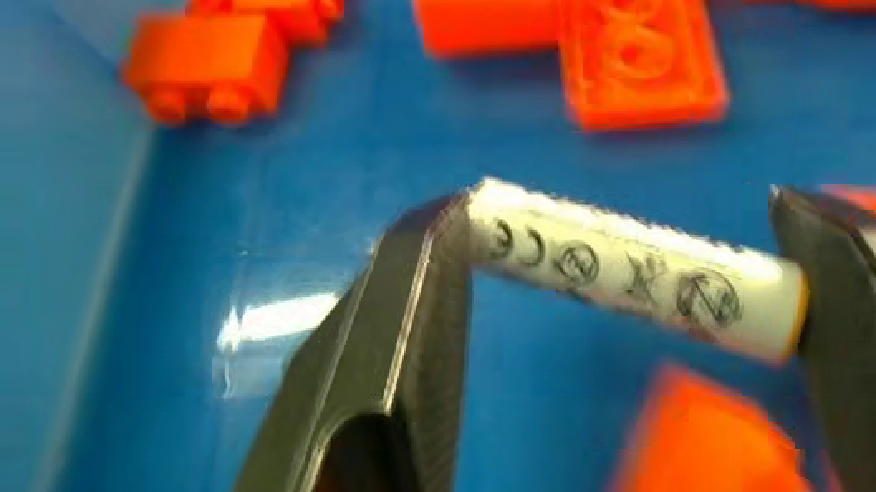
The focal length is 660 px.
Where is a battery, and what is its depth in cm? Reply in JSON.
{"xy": [737, 297], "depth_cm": 8.9}
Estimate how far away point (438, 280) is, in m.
0.081
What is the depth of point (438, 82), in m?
0.168
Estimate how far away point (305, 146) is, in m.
0.164
